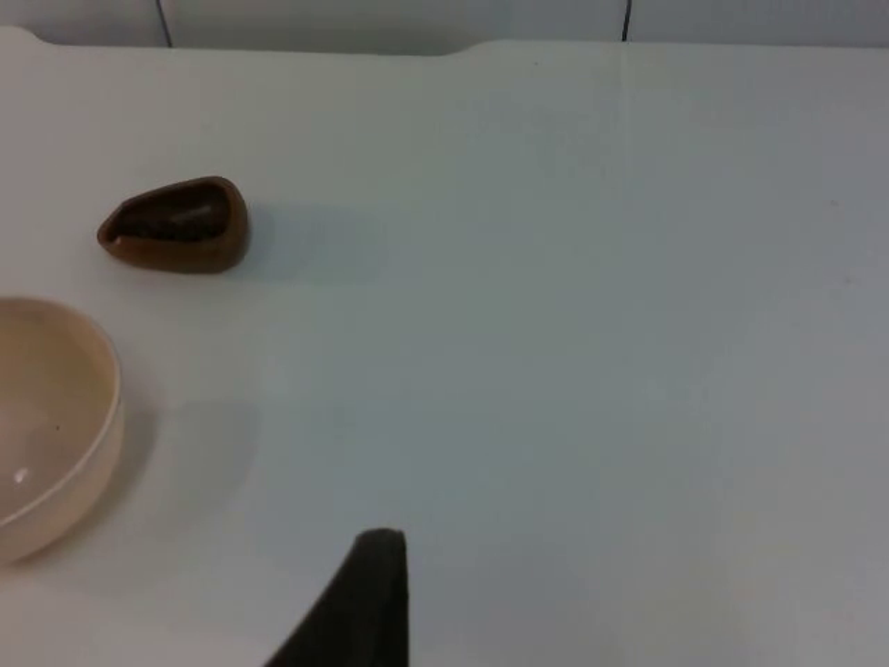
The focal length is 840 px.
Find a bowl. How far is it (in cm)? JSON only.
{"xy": [49, 423], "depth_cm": 47.0}
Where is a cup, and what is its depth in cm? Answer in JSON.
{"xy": [177, 227], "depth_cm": 55.1}
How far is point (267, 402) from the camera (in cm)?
48.0
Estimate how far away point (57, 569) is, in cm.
41.7
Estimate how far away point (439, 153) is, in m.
0.626
